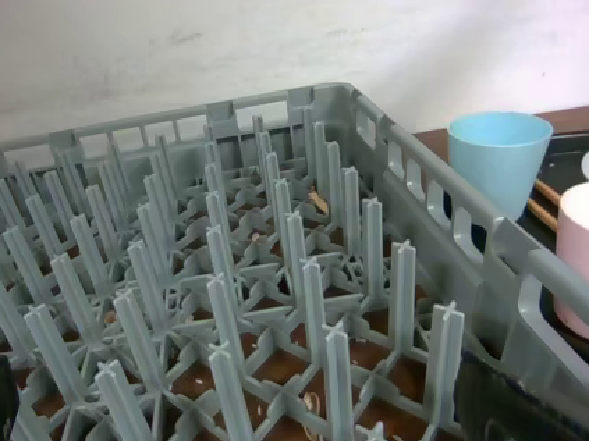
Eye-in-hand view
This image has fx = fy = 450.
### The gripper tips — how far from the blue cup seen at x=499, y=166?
About 34.7 centimetres.

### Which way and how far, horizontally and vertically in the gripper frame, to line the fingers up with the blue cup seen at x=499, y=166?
Right by 20.9 centimetres, then down by 4.9 centimetres.

